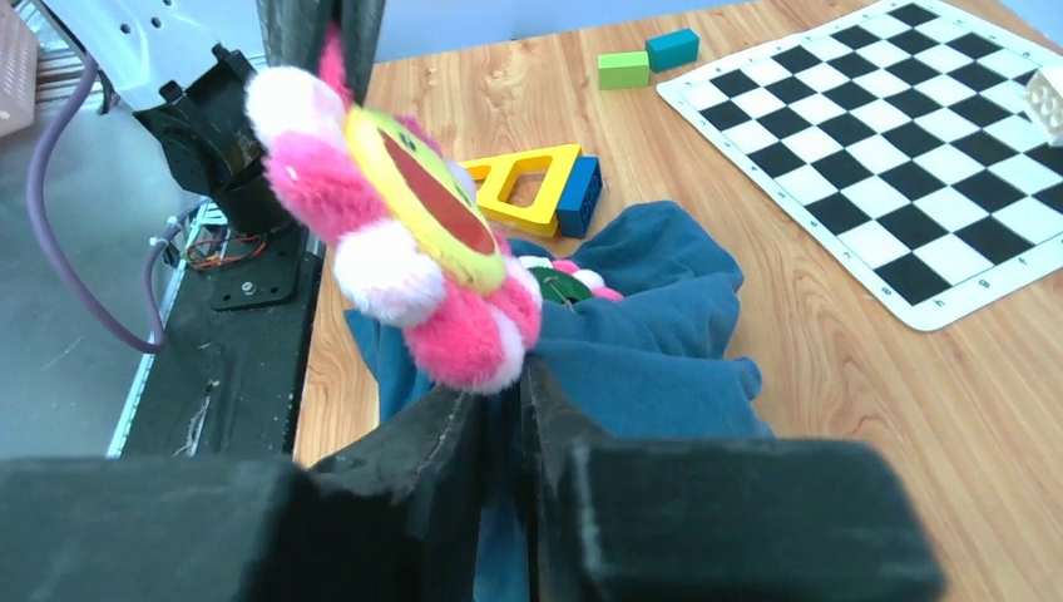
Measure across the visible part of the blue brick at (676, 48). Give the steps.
Actual size ≈ 5.4 cm
Endpoints: (649, 57), (699, 41)
Apparent size = √((699 − 649)² + (57 − 41)²) = 52 px
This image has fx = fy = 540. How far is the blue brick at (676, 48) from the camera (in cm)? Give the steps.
Depth = focal length × actual size / apparent size = 540 × 5.4 / 52 = 56.1 cm
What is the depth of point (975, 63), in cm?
50.9
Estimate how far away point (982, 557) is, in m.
0.279
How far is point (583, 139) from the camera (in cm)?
51.4
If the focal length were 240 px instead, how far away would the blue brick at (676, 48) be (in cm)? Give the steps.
Depth = focal length × actual size / apparent size = 240 × 5.4 / 52 = 24.9 cm
